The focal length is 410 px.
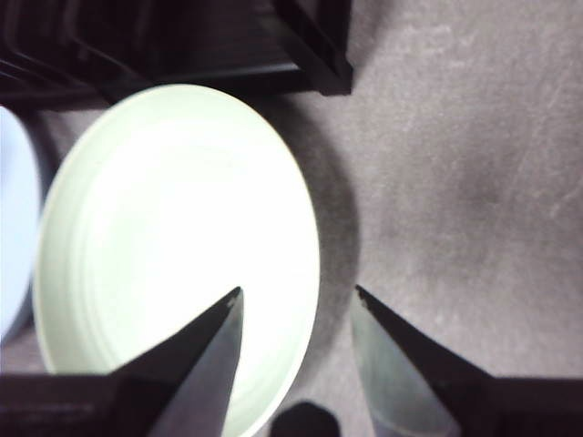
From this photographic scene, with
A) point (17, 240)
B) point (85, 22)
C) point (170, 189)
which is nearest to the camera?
point (85, 22)

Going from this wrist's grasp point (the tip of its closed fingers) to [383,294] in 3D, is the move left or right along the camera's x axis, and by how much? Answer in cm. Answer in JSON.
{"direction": "right", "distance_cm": 4.0}

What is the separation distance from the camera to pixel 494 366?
169mm

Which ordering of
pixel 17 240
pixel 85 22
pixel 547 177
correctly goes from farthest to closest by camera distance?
1. pixel 17 240
2. pixel 85 22
3. pixel 547 177

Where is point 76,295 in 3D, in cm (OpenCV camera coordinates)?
(-14.8, 5.2, 27.5)

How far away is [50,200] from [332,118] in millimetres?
190

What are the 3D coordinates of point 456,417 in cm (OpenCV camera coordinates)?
(2.5, 3.2, 6.7)

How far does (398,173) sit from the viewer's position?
19.6 centimetres

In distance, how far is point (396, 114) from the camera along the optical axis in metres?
0.199

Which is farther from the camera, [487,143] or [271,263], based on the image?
[271,263]

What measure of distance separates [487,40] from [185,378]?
0.185 m

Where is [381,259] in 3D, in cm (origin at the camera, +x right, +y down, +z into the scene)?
(3.9, 2.0, 19.5)

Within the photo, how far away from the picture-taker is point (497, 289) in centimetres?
17.2

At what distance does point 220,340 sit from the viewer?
0.099 metres

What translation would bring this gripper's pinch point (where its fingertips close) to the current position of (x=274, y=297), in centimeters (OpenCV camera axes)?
(-1.3, 1.7, 8.4)

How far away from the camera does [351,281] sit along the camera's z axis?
0.201 metres

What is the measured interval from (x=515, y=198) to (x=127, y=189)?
233 mm

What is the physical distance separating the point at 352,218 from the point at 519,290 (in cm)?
7.8

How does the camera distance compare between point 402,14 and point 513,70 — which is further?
point 402,14

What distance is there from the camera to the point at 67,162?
265mm

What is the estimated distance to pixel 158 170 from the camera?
0.880ft

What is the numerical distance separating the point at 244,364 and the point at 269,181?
100 millimetres

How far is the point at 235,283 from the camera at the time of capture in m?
0.230

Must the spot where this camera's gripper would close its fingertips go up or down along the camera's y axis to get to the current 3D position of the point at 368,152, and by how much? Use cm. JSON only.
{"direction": "up", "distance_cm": 5.8}

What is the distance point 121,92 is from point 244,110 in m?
0.103

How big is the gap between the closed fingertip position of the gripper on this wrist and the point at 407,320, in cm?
7.6

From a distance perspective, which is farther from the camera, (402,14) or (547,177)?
(402,14)
